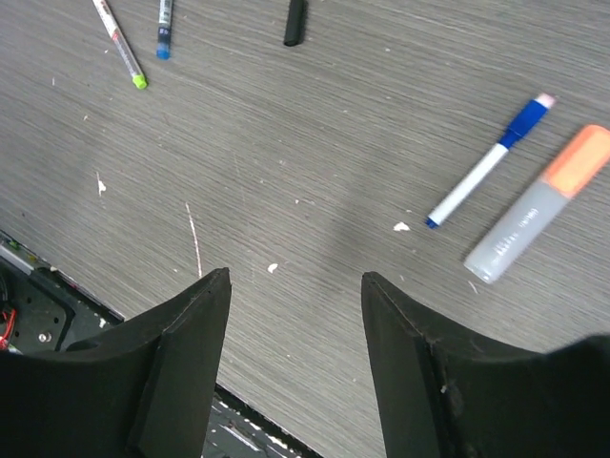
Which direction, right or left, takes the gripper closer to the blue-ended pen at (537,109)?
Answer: right
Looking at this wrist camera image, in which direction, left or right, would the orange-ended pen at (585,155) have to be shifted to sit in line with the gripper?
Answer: left
